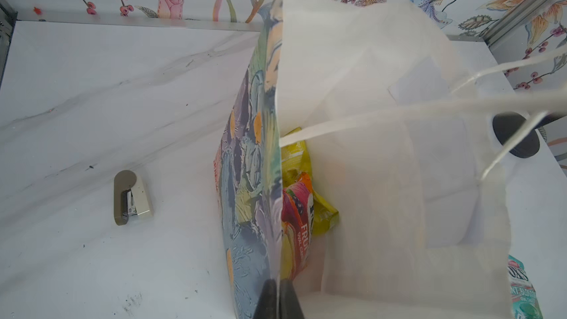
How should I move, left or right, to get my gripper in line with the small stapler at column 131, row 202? Left
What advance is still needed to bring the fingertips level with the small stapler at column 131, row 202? 18.6 cm
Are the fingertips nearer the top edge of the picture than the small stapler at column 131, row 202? No
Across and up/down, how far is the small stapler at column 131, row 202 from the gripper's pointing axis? Left by 19.1 cm / down by 8.7 cm
